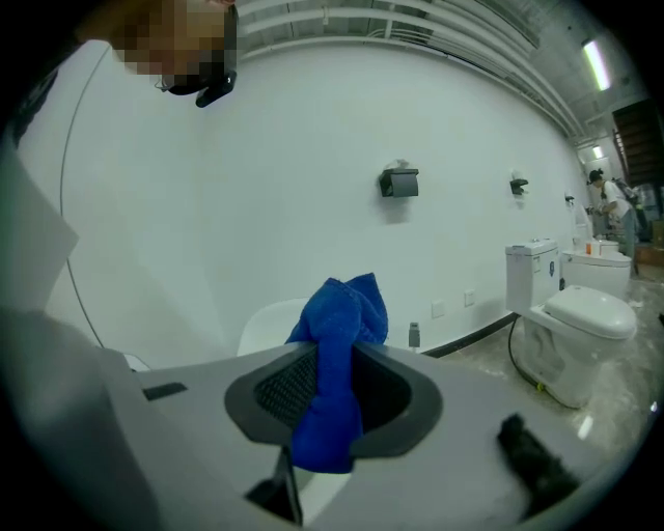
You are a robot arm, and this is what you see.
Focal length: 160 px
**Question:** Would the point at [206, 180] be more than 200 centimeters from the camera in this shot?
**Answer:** No

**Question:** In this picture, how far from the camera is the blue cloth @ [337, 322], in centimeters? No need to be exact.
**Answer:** Somewhere near 10 centimeters.

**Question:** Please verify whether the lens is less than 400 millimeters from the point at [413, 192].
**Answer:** No

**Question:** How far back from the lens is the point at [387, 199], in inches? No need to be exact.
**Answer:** It's 29 inches away.

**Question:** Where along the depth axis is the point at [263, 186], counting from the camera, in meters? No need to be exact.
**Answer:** Looks like 0.73 meters.

